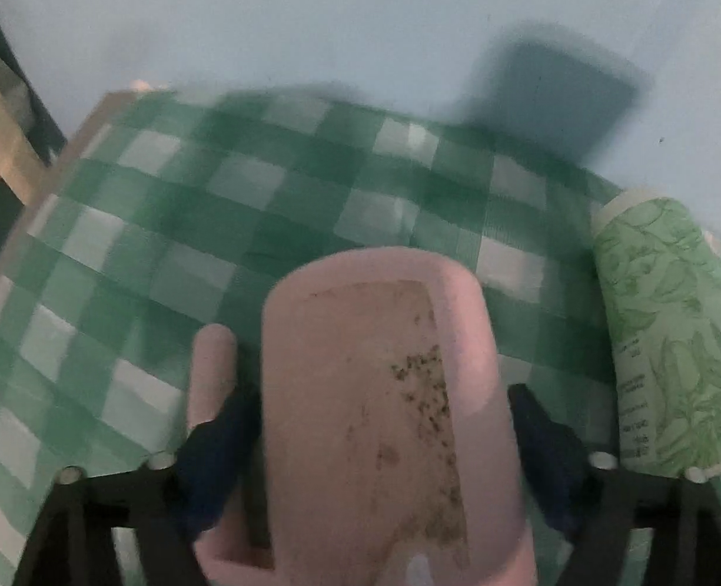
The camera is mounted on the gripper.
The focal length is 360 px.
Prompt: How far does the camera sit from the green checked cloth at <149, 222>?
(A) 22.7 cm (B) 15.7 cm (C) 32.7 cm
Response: B

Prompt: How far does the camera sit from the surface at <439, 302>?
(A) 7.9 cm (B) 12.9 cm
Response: A

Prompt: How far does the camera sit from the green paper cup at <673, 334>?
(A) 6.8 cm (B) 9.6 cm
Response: B

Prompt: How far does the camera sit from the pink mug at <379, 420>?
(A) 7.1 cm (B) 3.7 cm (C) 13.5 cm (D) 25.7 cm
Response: A

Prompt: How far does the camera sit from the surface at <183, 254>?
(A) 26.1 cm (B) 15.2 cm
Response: B

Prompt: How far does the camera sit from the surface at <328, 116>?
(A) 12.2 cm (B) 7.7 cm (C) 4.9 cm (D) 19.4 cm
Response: D

